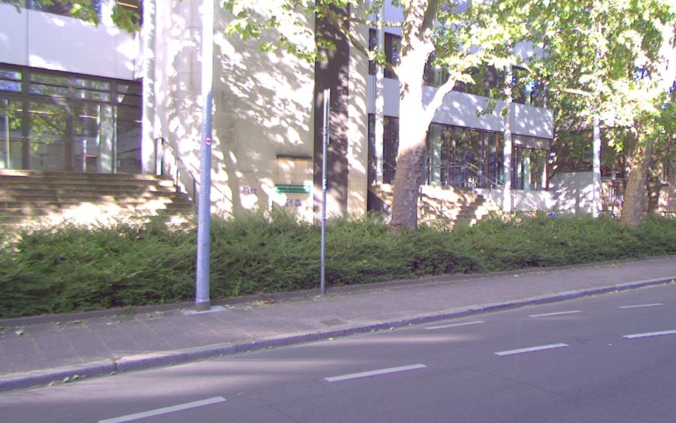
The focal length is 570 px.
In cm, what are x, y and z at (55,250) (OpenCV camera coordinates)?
(-379, 50, 828)

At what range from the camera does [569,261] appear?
1348 centimetres

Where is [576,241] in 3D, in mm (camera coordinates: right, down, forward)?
(5987, 734, 13855)

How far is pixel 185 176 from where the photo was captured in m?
17.1

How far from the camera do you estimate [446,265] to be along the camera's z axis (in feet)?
37.7

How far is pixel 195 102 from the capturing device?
1703cm

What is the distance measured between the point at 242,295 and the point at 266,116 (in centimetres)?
990

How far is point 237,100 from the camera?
17.3 meters

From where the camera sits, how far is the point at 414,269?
36.1 feet

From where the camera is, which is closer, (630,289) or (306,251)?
(306,251)

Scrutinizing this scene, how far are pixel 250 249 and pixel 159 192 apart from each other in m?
7.44

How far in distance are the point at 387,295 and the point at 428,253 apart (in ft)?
6.11

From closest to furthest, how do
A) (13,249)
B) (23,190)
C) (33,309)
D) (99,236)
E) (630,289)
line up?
(33,309) → (13,249) → (99,236) → (630,289) → (23,190)

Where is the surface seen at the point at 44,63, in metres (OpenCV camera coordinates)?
(-9.05, -4.42, 18.99)

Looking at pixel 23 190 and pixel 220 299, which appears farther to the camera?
pixel 23 190

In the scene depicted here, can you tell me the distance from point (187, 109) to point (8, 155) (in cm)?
844

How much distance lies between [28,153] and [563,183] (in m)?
36.2

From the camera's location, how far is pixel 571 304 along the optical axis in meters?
9.12

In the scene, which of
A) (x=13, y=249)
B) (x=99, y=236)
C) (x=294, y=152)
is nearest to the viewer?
(x=13, y=249)

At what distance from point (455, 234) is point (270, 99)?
757cm

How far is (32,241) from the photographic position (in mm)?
8647

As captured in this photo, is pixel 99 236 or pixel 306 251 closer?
pixel 99 236

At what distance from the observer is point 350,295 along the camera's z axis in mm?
9285
